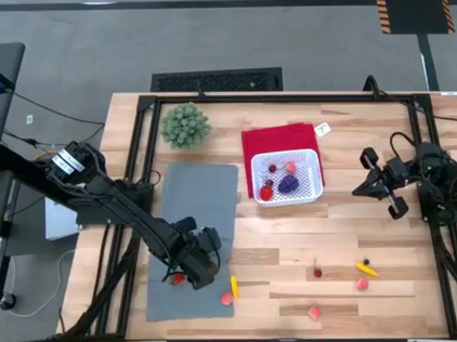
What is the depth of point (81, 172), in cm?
68.9
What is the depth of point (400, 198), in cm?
82.0
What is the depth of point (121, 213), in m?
0.680
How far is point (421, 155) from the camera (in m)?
0.807
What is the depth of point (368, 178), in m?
0.864
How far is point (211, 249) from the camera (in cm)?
86.6
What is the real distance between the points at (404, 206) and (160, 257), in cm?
55.8
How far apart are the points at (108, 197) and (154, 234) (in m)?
0.122
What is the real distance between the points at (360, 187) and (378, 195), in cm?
5.6
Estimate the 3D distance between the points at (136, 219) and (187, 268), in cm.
16.7
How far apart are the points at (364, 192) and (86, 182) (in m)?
0.633
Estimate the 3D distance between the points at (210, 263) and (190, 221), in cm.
18.3
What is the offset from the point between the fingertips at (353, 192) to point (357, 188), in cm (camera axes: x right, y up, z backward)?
1.0, 0.8, 0.2
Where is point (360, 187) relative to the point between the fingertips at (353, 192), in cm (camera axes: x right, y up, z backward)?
1.6, 1.1, 0.1
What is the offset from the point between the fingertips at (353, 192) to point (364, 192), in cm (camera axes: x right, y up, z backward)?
2.5, 0.1, 0.8
